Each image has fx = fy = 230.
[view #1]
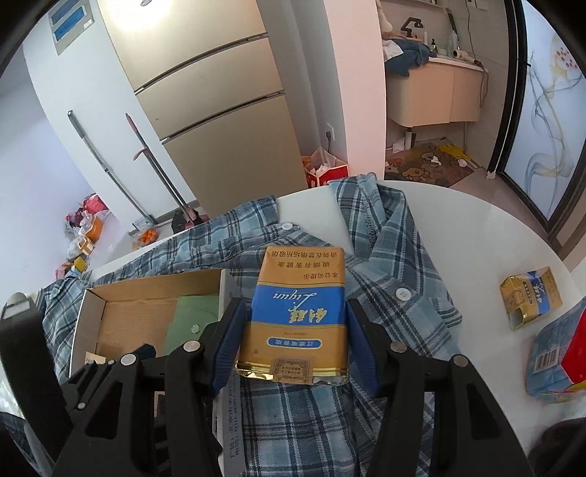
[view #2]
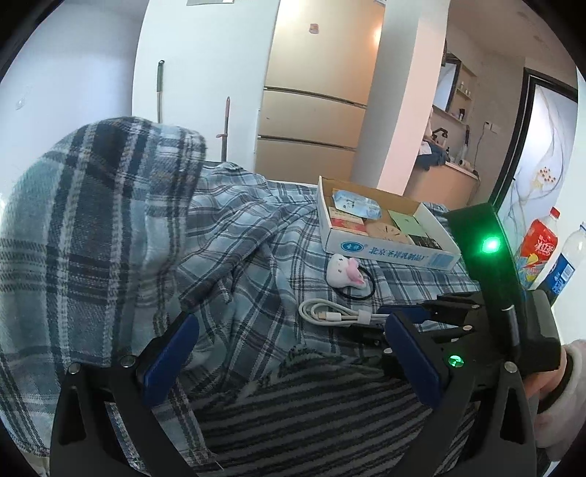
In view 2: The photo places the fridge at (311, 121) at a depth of 38.4 inches.
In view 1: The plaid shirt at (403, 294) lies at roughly 6.1 inches from the camera.
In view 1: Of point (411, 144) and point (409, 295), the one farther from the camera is point (411, 144).
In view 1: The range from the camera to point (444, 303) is 5.6 inches.
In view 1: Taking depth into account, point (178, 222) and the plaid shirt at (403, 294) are 65.9 inches apart.
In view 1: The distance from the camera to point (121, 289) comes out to 8.7 inches.
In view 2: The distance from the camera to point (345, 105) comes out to 37.0 inches.
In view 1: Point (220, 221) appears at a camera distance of 11.7 inches.
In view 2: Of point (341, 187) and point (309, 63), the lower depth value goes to point (341, 187).
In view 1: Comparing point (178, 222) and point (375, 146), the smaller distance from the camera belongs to point (375, 146).
